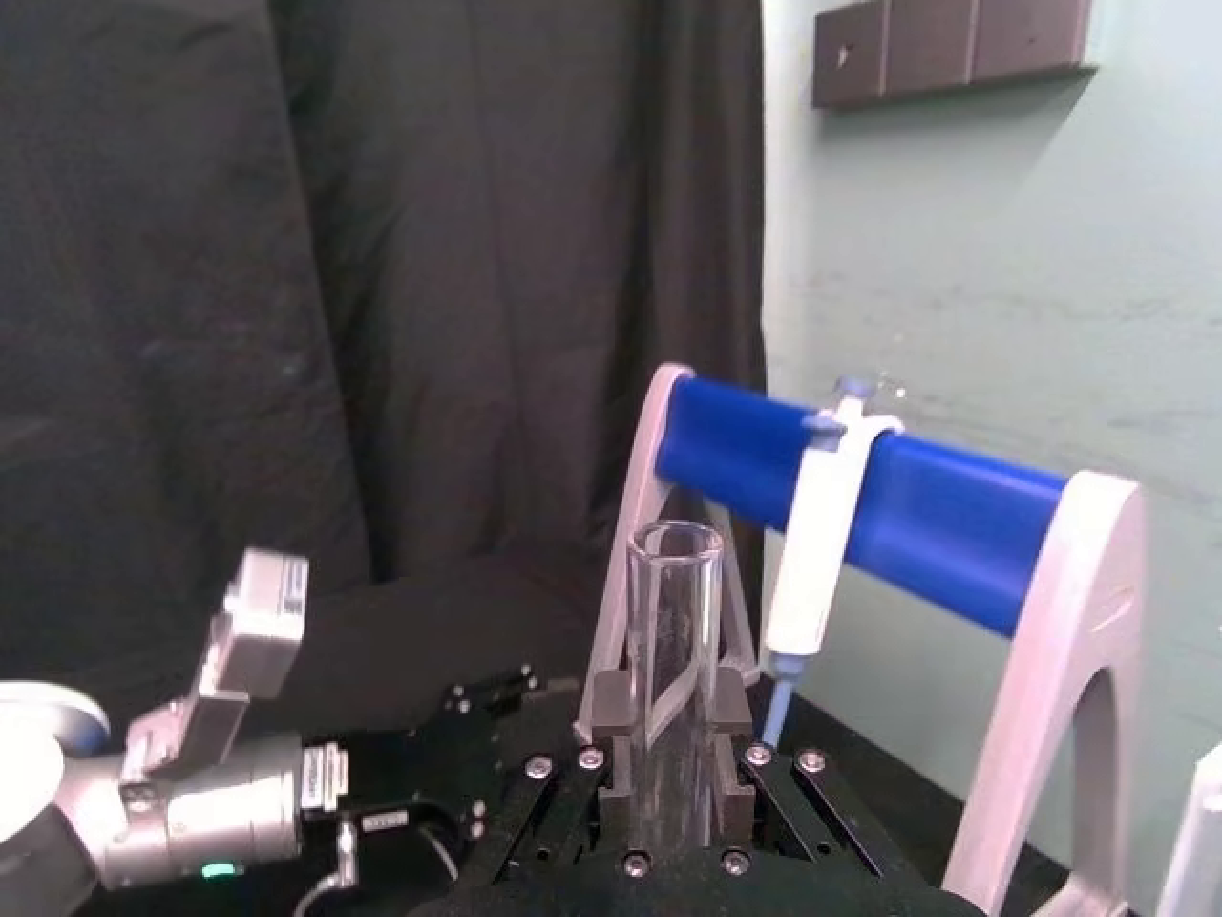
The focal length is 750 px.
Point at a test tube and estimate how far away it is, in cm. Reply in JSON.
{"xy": [663, 635], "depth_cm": 13.7}
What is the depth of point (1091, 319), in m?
0.629
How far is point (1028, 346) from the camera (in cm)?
67.7
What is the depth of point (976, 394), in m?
0.731
